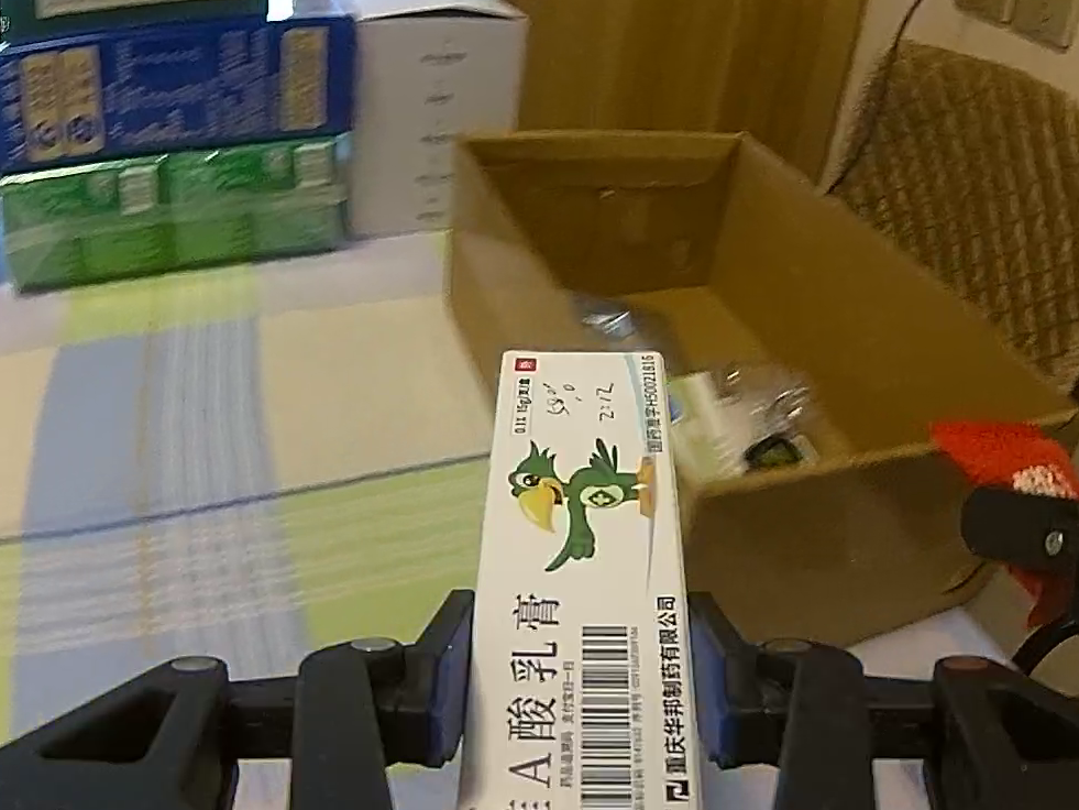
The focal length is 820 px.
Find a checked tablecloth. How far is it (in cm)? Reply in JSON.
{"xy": [52, 425], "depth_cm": 41.7}
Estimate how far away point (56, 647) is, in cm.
30.6
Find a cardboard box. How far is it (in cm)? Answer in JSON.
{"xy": [844, 282], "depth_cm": 48.5}
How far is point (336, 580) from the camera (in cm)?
37.1
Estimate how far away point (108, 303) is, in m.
0.522
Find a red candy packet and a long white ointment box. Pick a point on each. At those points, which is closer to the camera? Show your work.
Red candy packet: at (1009, 458), depth ≈ 20.4 cm
Long white ointment box: at (585, 568), depth ≈ 14.7 cm
Compare the depths: 14.7 < 20.4
Closer to the camera: long white ointment box
